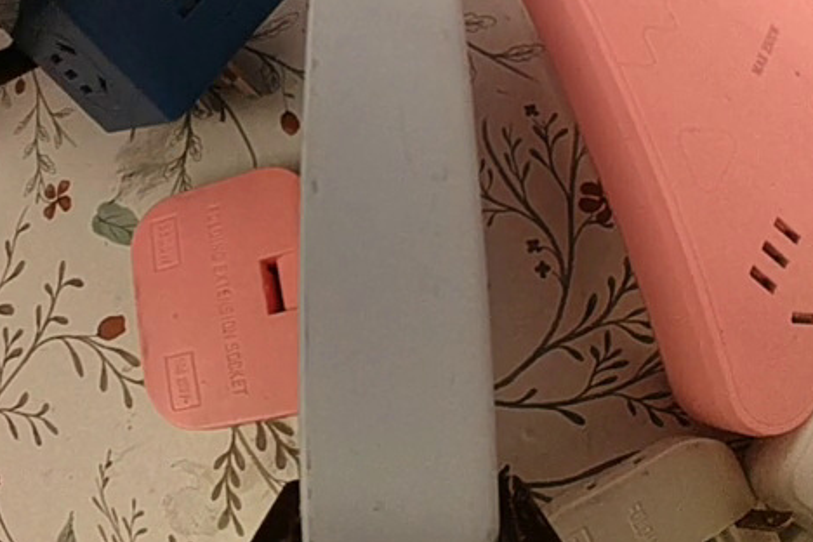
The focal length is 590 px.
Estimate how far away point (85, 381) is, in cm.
16.2
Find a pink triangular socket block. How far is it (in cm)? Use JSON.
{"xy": [697, 23], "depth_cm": 11.7}
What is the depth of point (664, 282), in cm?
11.6
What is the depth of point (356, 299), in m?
0.079
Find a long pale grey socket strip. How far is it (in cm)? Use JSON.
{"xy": [400, 495], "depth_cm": 7.0}
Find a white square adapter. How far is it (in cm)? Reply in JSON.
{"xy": [669, 535], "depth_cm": 10.9}
